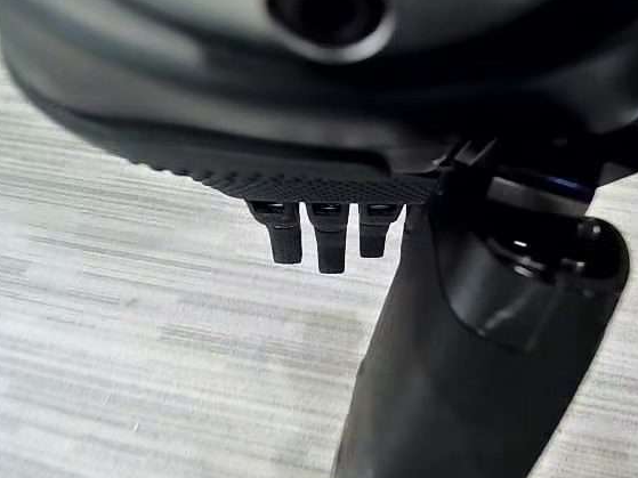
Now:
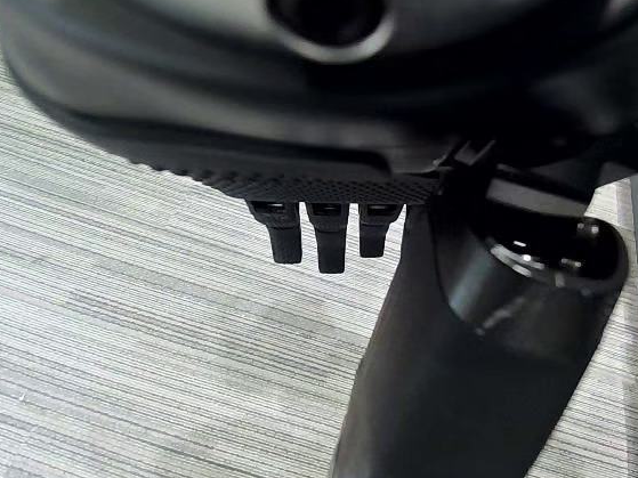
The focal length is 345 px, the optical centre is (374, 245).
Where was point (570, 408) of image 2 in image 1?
out of view
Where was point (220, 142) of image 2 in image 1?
on the gripper
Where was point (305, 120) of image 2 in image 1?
on the gripper
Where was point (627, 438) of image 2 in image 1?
out of view
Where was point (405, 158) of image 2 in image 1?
on the gripper
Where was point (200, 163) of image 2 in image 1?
on the gripper
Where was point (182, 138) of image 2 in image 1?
on the gripper
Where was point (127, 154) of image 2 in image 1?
on the gripper
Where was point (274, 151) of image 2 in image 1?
on the gripper
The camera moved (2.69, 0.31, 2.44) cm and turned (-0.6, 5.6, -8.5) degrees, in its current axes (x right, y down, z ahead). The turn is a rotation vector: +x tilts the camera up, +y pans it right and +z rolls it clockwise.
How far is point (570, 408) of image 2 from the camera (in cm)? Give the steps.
Match in image 1: out of view, so can't triangulate
Estimated depth ≈ 61.8 cm
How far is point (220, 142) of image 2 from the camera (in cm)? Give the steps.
Match in image 1: it moves with the camera, so can't triangulate
Estimated depth ≈ 6.4 cm
